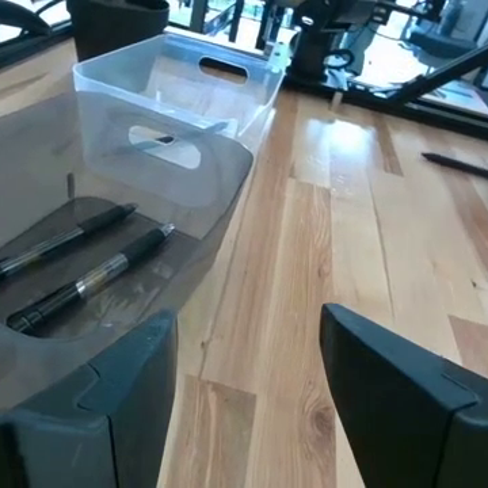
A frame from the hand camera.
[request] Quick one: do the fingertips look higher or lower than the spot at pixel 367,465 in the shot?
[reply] higher
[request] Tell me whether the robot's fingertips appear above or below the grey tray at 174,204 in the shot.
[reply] below
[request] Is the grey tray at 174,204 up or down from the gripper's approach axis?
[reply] down
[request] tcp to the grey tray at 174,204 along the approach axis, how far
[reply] 0.226 meters
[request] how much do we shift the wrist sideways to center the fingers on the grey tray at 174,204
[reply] 0.035 meters left
